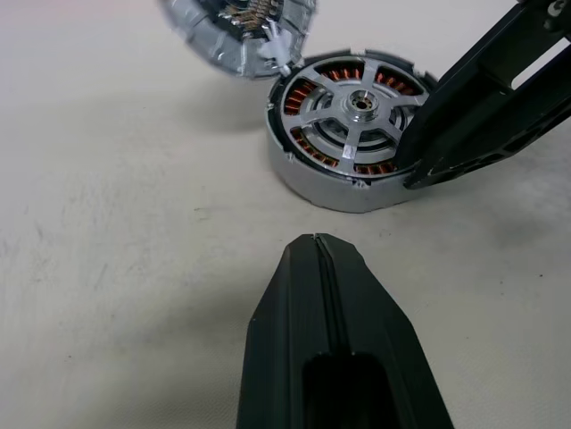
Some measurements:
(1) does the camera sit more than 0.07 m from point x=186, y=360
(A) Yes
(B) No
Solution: A
